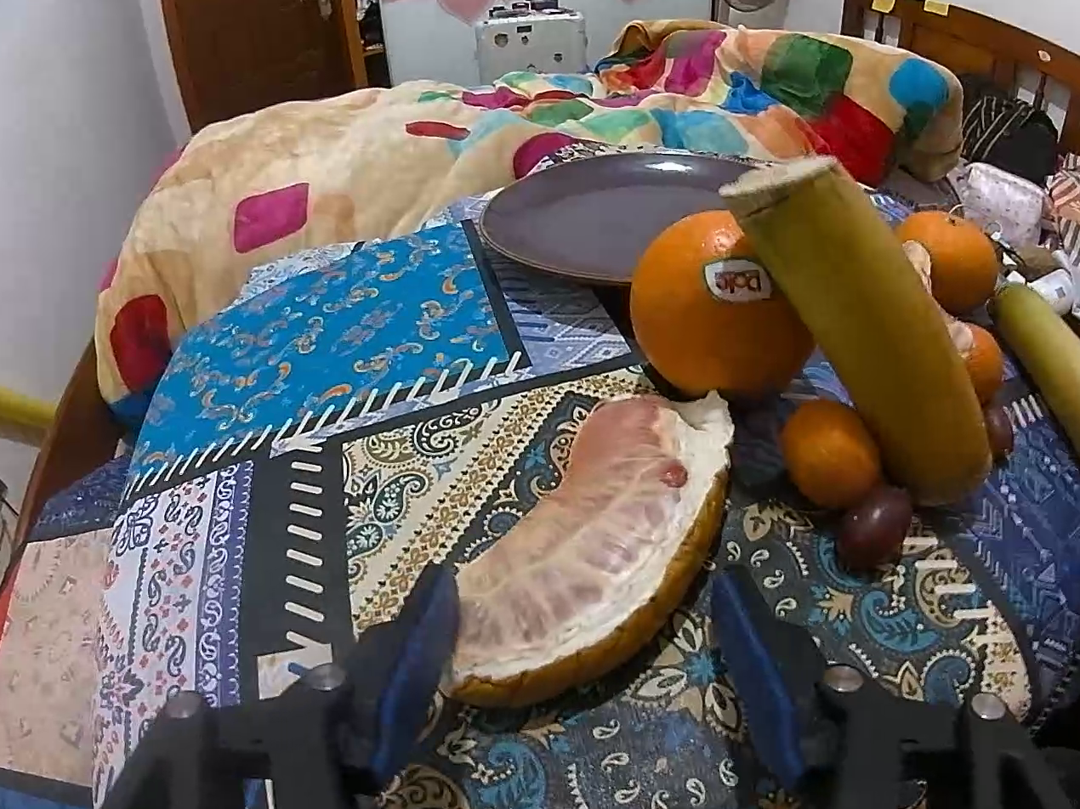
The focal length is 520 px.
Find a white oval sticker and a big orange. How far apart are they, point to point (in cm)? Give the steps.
White oval sticker: pixel (734, 280), depth ≈ 14.2 cm
Big orange: pixel (714, 322), depth ≈ 14.9 cm
Gap across the image ≈ 1.2 cm
Depth gap = 14.9 - 14.2 = 0.7 cm
Distance = √(gap across the image² + depth gap²) = √(1.2² + 0.7²) = 1.4 cm
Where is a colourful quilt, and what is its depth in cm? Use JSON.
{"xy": [280, 180], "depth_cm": 46.7}
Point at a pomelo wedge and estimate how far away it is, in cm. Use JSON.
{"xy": [577, 586], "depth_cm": 11.4}
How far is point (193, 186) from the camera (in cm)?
46.0
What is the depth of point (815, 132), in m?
0.574
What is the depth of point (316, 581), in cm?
14.2
